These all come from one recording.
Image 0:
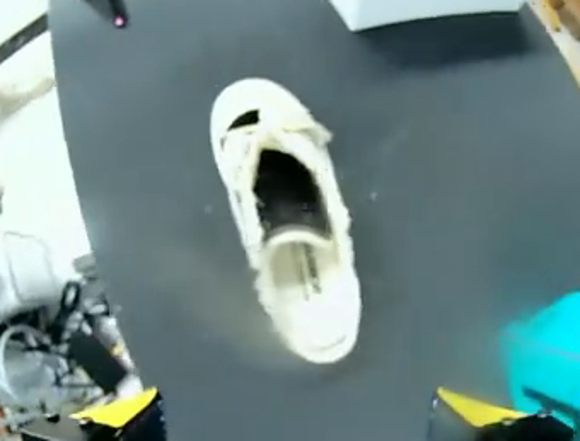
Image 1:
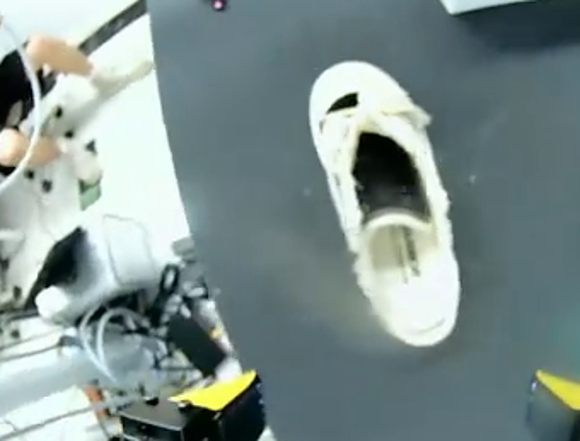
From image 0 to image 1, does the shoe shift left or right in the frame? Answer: right
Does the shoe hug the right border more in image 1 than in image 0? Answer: yes
